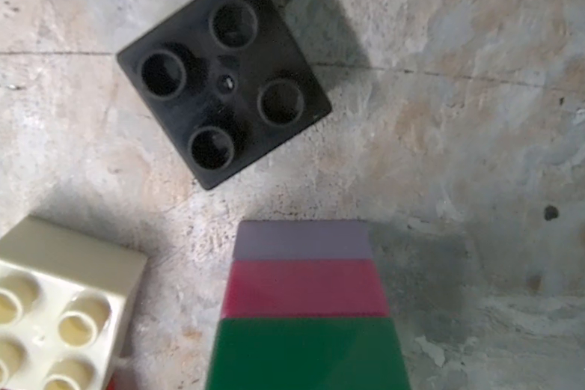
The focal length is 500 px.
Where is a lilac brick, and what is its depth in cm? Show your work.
Pixel: (301, 241)
Opposite edges: (235, 241), (368, 239)
Apparent span = √((368 - 235)² + (241 - 239)²) = 133 px
Physical span ≈ 3.1 cm
Depth = focal length · physical span / apparent span = 500 · 3.1 / 133 = 11.7 cm
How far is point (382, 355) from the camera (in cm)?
8.1
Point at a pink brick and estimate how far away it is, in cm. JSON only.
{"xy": [304, 288], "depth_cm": 9.9}
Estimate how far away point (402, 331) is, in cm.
13.9
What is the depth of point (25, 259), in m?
0.110
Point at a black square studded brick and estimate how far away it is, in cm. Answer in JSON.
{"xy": [223, 75], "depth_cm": 9.8}
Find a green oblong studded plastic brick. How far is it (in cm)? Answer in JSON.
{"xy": [304, 374], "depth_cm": 7.7}
